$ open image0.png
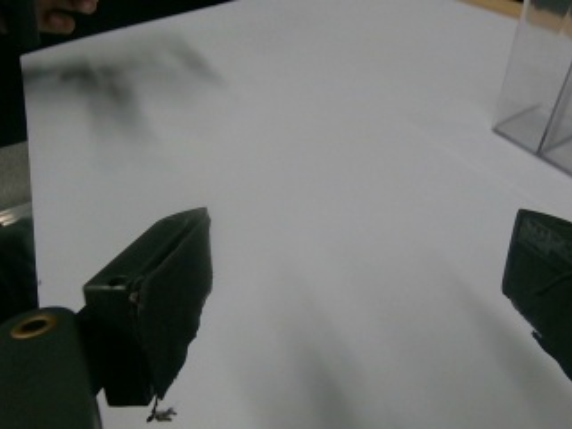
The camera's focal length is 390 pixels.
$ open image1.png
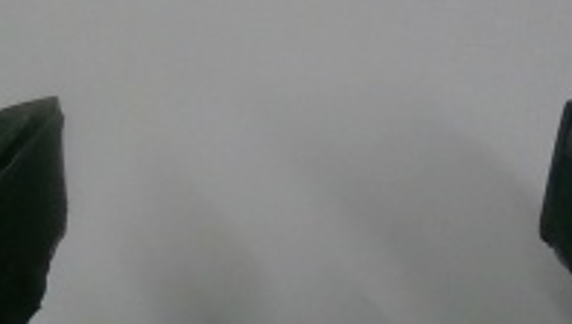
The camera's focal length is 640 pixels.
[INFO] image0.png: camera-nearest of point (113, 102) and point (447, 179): Point (447, 179)
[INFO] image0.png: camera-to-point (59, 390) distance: 52 mm
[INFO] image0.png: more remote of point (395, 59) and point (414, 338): Point (395, 59)
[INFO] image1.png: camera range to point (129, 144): 178 mm
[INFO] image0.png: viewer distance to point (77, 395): 51 mm
